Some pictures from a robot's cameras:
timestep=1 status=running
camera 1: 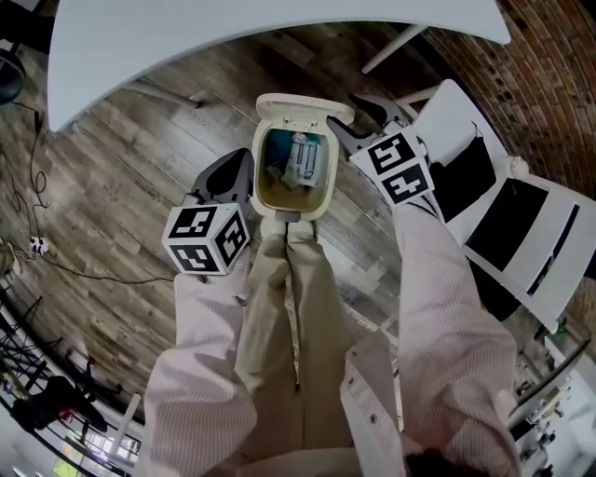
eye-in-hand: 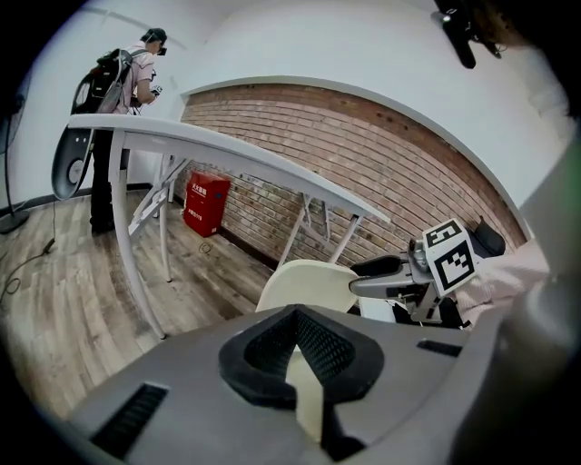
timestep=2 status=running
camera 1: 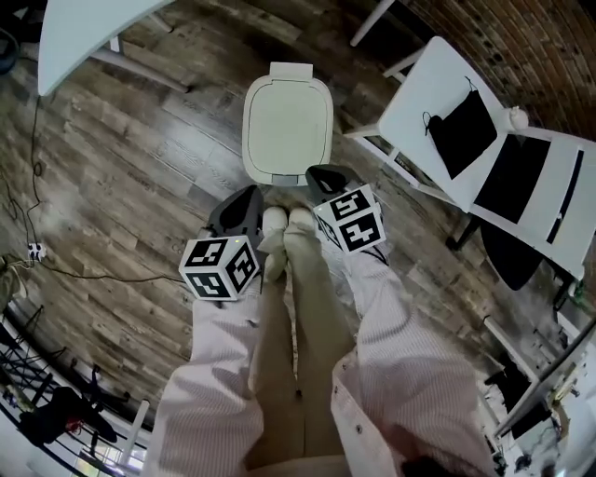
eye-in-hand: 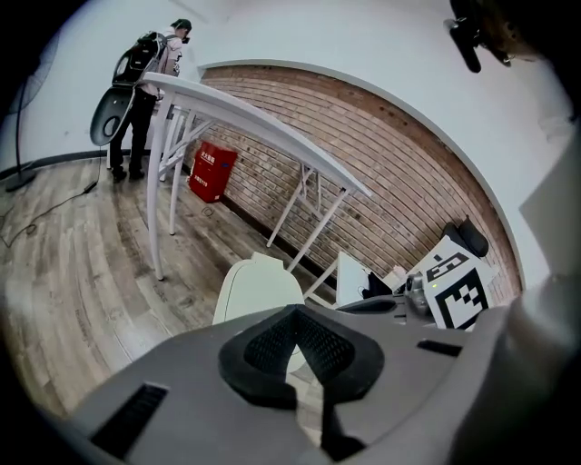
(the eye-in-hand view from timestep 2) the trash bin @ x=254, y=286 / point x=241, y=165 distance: 1.202 m
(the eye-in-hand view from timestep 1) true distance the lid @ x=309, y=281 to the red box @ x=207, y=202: 1.129 m
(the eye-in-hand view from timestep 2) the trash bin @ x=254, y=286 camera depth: 0.323 m
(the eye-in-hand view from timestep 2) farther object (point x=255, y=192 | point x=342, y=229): point x=255, y=192
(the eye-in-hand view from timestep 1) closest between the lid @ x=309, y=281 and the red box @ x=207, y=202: the lid
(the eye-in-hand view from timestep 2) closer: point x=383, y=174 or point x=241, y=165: point x=383, y=174
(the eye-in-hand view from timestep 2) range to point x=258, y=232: 1.259 m
